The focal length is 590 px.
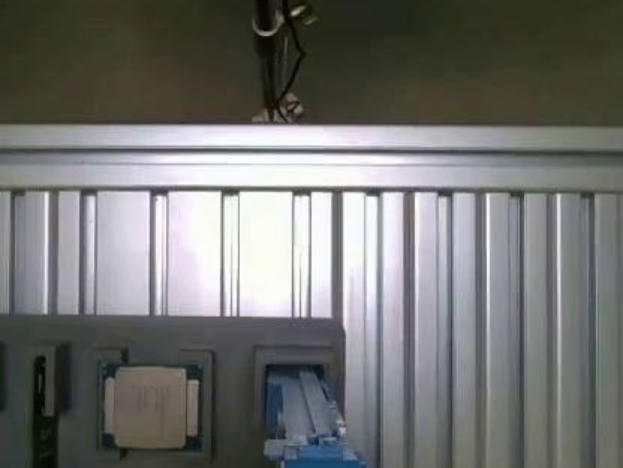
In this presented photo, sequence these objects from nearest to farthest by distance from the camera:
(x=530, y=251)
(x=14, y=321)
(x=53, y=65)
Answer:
(x=14, y=321) → (x=530, y=251) → (x=53, y=65)

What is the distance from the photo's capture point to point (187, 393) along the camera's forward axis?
29.4cm

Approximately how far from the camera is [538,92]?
3.973ft

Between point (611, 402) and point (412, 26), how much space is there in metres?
1.011

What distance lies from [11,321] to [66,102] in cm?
95.5

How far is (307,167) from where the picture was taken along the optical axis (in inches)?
13.09

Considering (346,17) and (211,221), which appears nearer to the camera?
(211,221)

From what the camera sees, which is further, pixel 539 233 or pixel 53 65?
pixel 53 65

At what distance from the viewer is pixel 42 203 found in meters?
0.320

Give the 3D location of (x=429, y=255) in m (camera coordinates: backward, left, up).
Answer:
(-0.332, -0.065, -0.012)

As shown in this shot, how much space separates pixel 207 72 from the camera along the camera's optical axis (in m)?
1.176

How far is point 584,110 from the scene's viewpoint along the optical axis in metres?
1.214

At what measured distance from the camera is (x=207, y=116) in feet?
3.817

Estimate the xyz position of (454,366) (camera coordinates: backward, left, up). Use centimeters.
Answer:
(-32.6, -7.9, -7.3)

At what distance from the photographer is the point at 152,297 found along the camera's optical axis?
319 mm

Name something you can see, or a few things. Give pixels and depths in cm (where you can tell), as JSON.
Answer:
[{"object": "grey holder", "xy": [231, 344], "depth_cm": 31.0}, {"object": "silver chip", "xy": [153, 404], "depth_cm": 29.1}, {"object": "ribbed desk", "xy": [545, 357], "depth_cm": 33.0}, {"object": "disk", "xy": [274, 402]}]

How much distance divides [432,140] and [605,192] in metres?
0.103

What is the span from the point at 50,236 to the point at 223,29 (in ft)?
3.158
